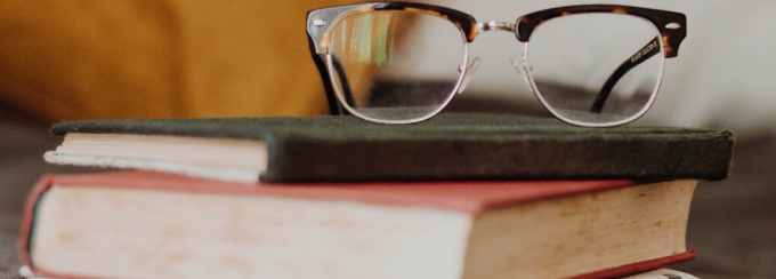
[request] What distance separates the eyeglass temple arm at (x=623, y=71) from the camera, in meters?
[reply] 0.527 m
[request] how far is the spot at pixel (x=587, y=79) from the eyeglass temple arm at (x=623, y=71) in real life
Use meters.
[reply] 0.027 m
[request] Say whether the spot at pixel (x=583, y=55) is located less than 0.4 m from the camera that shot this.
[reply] No
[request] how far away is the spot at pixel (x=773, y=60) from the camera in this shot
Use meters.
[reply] 0.518 m
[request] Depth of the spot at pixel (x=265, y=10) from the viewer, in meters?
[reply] 0.580 m
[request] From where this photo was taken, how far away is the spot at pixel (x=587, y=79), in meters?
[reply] 0.550 m
